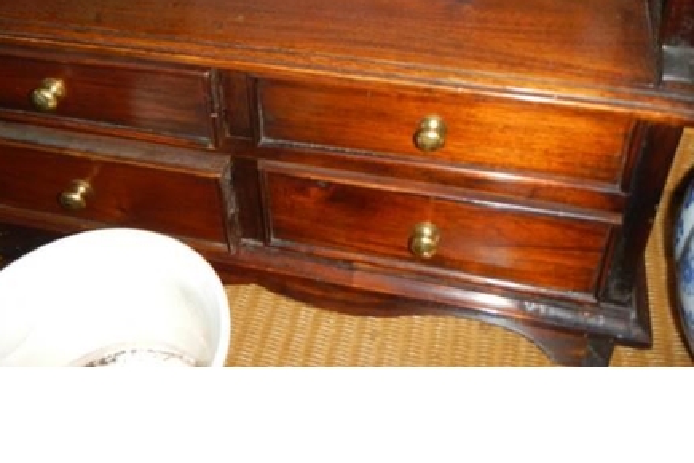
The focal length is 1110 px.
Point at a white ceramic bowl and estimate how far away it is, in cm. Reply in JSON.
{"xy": [94, 305], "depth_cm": 101.5}
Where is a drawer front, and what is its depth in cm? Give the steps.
Position in the image: (445, 128)
Edges: (257, 106), (624, 147)
Size in pixels = √((624 − 257)² + (147 − 106)²) = 369 px
Physical size ≈ 32.0 cm
Distance from the camera = focal length × physical size / size in pixels = 1110 × 32.0 / 369 = 96.3 cm
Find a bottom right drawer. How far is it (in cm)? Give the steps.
Position in the image: (433, 229)
Edges: (267, 200), (602, 261)
Size in pixels = √((602 − 267)² + (261 − 200)²) = 341 px
Physical size ≈ 32.0 cm
Distance from the camera = focal length × physical size / size in pixels = 1110 × 32.0 / 341 = 104.2 cm
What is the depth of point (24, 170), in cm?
113.1
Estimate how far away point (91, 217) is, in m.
1.156
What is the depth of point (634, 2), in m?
0.963
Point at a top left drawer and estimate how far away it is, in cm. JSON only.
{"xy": [70, 88], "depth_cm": 104.0}
